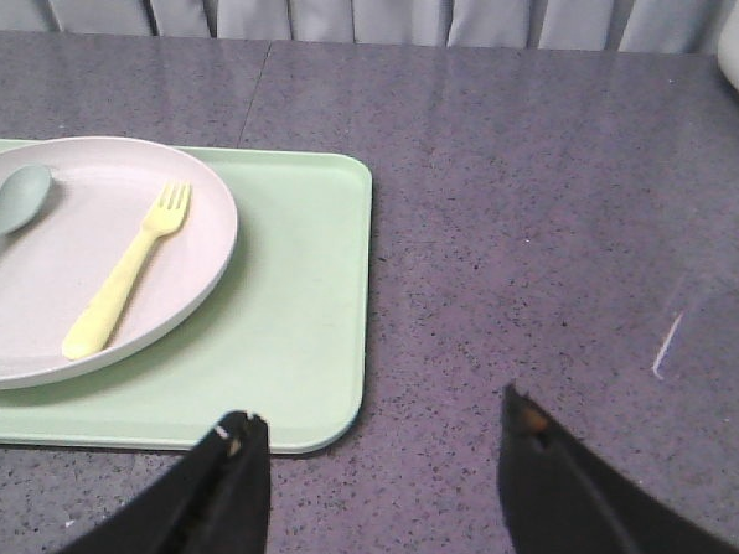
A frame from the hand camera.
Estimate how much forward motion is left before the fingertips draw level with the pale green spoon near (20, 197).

318 millimetres.

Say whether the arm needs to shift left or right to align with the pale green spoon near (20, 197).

Left.

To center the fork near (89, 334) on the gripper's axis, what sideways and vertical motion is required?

165 millimetres to the left, 81 millimetres down.

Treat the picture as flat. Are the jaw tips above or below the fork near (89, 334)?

Below.

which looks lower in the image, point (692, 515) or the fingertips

Point (692, 515).

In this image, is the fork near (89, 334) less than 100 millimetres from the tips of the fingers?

No.

